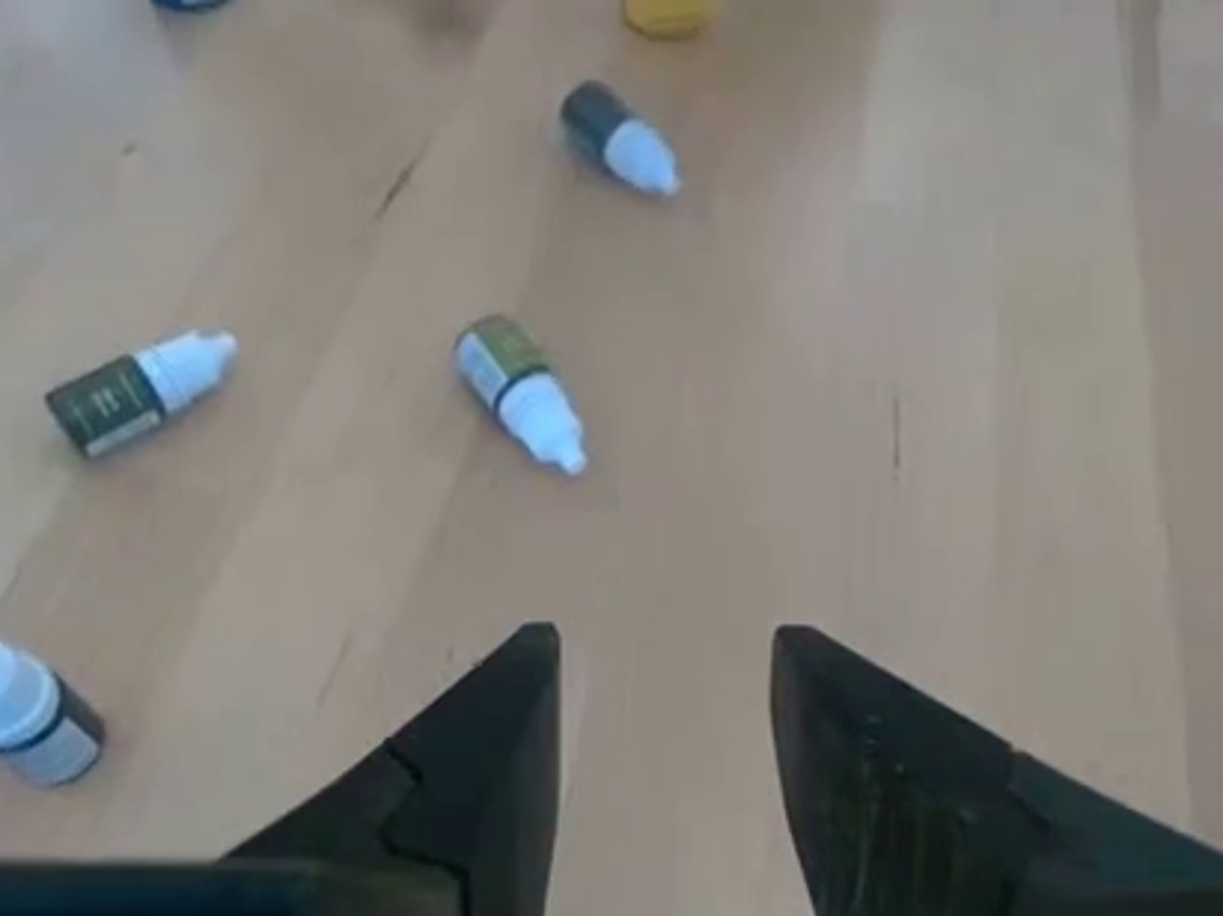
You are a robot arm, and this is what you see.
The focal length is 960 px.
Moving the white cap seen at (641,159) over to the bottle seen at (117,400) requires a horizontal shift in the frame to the left.
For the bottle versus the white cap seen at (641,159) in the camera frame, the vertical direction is down.
